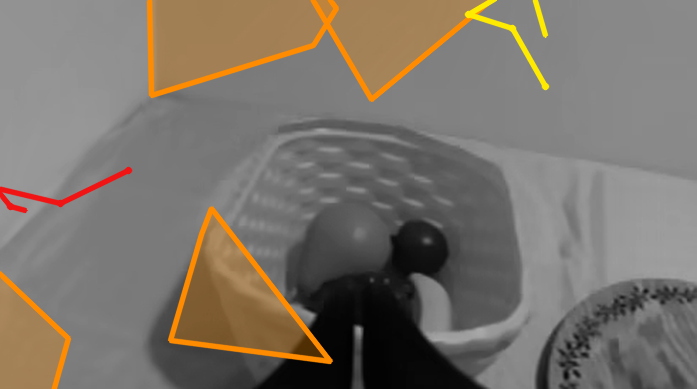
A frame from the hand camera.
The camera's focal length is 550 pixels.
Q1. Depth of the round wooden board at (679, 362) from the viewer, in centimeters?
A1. 38.4cm.

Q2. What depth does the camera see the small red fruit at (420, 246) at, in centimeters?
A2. 44.1cm.

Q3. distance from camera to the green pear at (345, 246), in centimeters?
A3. 41.0cm.

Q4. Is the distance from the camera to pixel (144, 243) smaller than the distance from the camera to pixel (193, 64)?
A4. Yes.

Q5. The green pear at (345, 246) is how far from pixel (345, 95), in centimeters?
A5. 35.2cm.

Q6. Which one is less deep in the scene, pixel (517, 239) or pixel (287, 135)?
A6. Pixel (517, 239).

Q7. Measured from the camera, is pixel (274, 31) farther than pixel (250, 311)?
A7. Yes.

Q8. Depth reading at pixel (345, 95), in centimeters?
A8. 71.9cm.

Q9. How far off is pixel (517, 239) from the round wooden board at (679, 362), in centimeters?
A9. 20.8cm.

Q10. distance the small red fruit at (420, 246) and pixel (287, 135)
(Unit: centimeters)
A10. 13.9cm.

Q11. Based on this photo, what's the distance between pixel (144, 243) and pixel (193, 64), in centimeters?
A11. 34.0cm.

